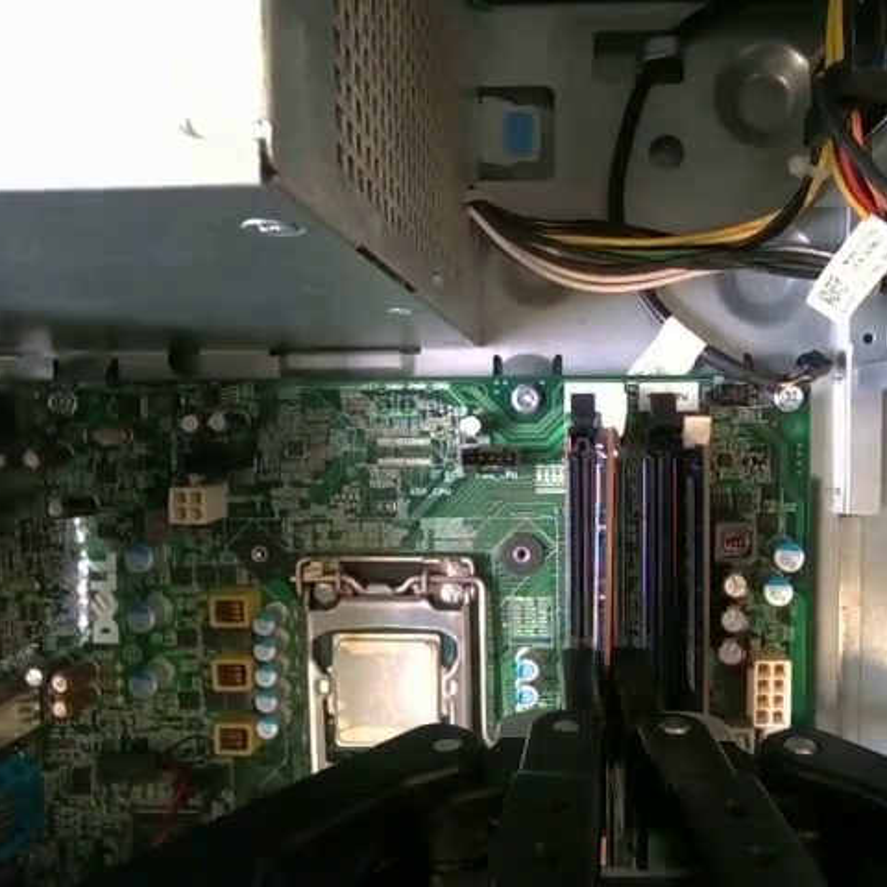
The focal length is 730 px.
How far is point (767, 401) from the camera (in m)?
0.202
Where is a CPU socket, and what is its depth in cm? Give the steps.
Location: (396, 623)
Opposite edges: (308, 665), (485, 650)
Size in pixels = sqrt((485 - 308)**2 + (665 - 650)**2) = 178 px
Physical size ~ 5.0 cm
Depth = focal length * physical size / size in pixels = 730 * 5.0 / 178 = 20.5 cm
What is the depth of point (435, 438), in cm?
20.4
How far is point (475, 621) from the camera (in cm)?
20.4
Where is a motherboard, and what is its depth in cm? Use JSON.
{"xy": [241, 583], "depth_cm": 20.7}
